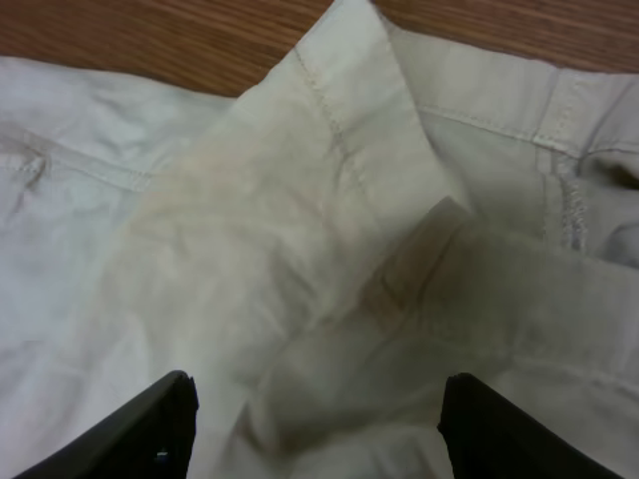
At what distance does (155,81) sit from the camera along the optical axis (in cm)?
19.5

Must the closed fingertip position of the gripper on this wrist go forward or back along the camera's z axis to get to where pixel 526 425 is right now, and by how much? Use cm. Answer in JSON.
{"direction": "back", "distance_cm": 2.7}

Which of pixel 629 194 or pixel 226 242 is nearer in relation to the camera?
pixel 629 194

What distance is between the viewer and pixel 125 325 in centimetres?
17.0

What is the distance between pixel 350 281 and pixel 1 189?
0.585 feet

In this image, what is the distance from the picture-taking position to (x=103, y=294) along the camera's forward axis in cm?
17.6

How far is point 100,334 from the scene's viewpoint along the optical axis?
0.173 meters

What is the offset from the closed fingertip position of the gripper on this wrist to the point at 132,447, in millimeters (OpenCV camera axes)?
(-28, -3, -29)

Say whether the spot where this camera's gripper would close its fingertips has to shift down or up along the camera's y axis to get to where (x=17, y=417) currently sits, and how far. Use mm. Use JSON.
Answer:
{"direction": "down", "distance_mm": 40}

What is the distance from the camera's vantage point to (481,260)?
13.9 centimetres

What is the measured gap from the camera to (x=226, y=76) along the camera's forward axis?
186 mm

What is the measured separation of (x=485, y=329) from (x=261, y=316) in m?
0.075

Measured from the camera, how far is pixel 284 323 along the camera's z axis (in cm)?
15.3

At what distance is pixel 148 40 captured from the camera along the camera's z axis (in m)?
0.201

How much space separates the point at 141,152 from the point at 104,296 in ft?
0.209

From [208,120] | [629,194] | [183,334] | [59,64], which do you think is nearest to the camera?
[629,194]

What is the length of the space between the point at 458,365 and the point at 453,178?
0.207 ft

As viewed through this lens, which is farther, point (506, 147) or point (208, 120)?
point (208, 120)

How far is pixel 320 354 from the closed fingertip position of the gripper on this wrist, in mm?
50

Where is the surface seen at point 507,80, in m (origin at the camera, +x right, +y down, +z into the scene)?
(0.068, -0.057, 0.154)

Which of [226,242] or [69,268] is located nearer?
[226,242]

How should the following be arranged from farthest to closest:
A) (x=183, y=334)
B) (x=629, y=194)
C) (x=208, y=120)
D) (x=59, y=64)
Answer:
(x=59, y=64) > (x=208, y=120) > (x=183, y=334) > (x=629, y=194)

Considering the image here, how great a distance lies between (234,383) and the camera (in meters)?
0.154

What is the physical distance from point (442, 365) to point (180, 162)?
12.6 centimetres

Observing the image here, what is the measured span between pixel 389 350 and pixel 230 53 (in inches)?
5.52

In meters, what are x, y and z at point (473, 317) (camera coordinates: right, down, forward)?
(0.049, 0.025, 0.138)

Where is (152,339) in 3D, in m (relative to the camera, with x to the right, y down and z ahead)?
(-0.064, 0.039, 0.166)
